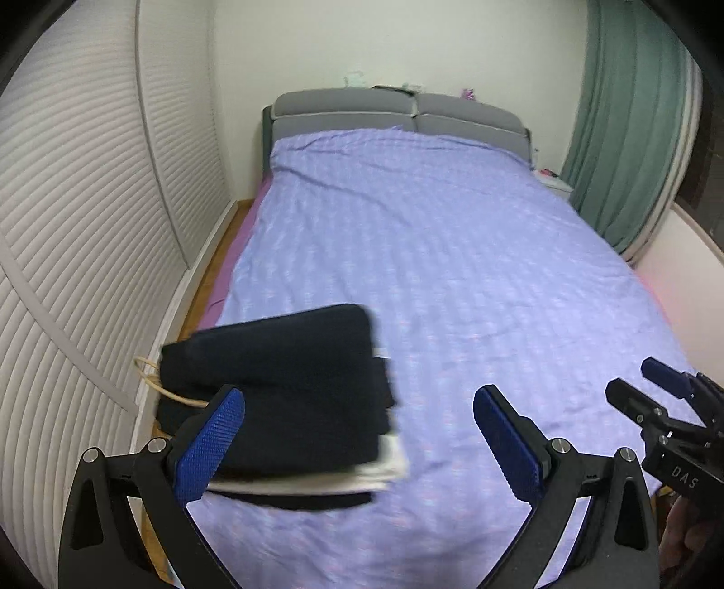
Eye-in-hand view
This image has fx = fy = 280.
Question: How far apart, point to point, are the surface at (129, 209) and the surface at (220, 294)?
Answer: Approximately 69.4cm

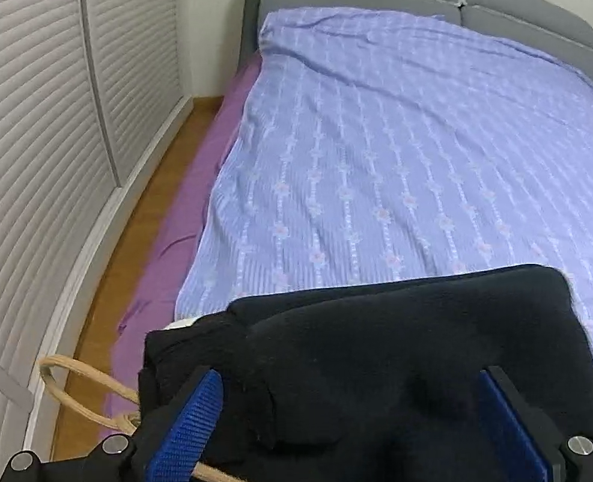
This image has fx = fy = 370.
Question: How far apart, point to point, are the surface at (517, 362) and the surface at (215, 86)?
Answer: Approximately 209.8cm

